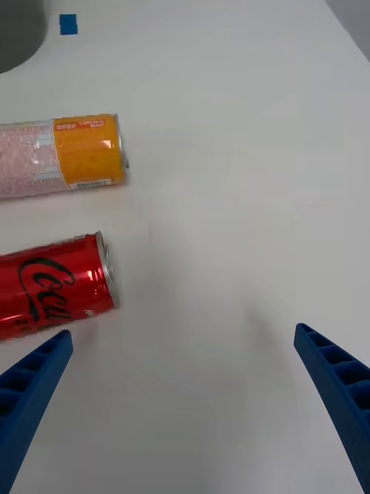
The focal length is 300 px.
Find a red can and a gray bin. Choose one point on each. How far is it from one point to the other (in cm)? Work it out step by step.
Red can: pixel (31, 290), depth ≈ 16.5 cm
Gray bin: pixel (22, 29), depth ≈ 29.2 cm
Gap in the image plane ≈ 24.7 cm
Depth gap = 29.2 − 16.5 = 12.7 cm
Total distance = √(gap in the image plane² + depth gap²) = √(24.7² + 12.7²) = 27.8 cm
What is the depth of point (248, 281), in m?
0.23
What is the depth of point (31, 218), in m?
0.24
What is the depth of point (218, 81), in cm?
31.6
